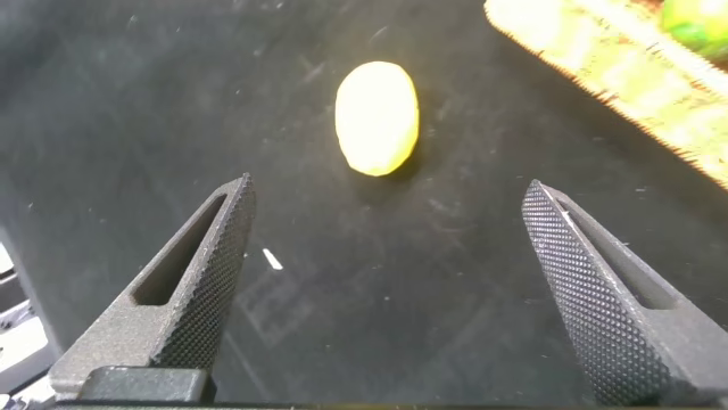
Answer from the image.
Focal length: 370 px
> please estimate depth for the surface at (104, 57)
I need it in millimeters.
Approximately 388 mm.
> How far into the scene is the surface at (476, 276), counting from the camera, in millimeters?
263 mm from the camera.
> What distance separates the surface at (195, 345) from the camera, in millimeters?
It's roughly 83 mm from the lens.
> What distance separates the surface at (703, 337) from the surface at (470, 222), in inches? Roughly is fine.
Just about 8 in.
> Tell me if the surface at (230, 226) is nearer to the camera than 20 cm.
Yes.
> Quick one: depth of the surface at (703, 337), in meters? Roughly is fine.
Close to 0.07 m.
